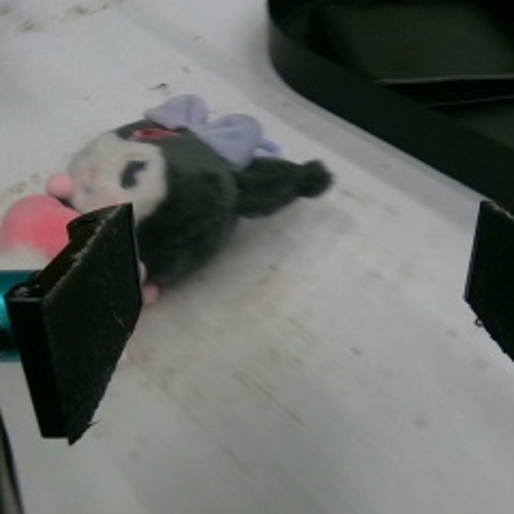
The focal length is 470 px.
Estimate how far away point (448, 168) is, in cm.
22.1
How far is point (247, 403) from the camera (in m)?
0.161
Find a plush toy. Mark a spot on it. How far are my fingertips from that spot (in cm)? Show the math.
Where the fingertips would meet: at (303, 283), depth: about 11.2 cm
Plush toy: at (202, 176), depth: about 16.0 cm
Ahead = object depth - fingertip depth = 16.0 - 11.2 = 4.8 cm
Right of the fingertips: about -3.1 cm
Down from the fingertips: about -3.4 cm
Distance = sqrt(ahead^2 + right^2 + down^2) = sqrt(4.8^2 + (-3.1)^2 + (-3.4)^2) = 6.6 cm
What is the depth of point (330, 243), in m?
0.202
